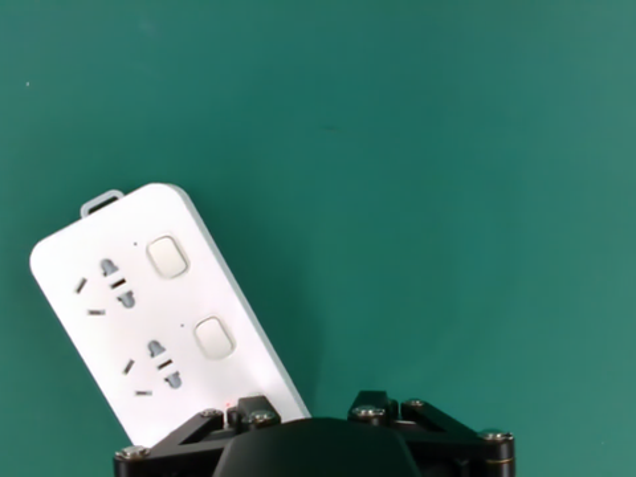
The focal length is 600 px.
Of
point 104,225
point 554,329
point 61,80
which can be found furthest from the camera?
point 554,329

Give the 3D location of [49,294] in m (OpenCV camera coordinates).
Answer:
(-0.119, 0.025, 0.266)

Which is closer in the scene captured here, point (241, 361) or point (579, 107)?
point (241, 361)

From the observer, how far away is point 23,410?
0.29 m

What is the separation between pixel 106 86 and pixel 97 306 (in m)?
0.10

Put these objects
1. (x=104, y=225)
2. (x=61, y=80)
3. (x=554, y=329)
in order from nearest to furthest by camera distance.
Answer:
(x=104, y=225), (x=61, y=80), (x=554, y=329)

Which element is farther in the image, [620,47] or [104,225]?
[620,47]

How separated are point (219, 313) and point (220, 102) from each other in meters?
0.10

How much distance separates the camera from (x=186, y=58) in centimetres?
29.1

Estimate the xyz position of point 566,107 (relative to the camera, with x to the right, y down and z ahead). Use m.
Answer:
(0.126, -0.066, 0.306)

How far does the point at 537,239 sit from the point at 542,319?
4.2 cm

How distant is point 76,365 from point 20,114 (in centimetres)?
12.3

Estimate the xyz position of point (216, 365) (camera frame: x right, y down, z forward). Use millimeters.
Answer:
(-46, 58, 274)

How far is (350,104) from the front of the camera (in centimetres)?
29.8

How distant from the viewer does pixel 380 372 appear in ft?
1.01

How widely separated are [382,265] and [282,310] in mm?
55

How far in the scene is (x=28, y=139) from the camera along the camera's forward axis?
288mm

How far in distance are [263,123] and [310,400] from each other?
0.14 m

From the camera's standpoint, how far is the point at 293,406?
11.02 inches

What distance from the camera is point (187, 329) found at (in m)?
0.27

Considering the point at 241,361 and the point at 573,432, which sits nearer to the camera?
the point at 241,361

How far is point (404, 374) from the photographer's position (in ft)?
1.01

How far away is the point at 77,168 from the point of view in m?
0.29
